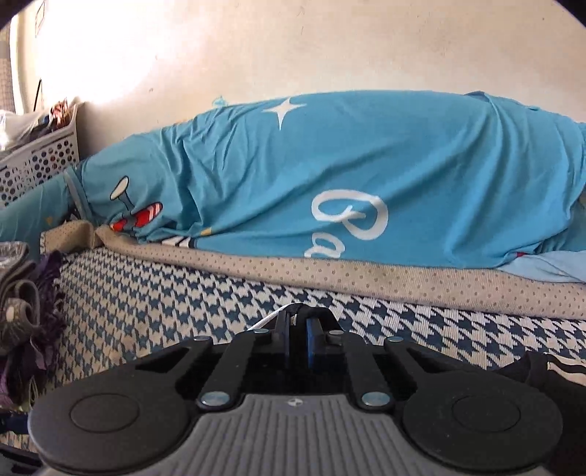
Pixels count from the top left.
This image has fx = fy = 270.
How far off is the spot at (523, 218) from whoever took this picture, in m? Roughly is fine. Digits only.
0.17

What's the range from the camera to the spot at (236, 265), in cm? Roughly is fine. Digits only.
29

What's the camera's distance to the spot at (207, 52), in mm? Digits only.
306

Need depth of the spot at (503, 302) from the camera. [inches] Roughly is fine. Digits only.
7

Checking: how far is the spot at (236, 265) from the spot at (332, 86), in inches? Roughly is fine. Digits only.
9

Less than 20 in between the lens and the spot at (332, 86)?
Yes

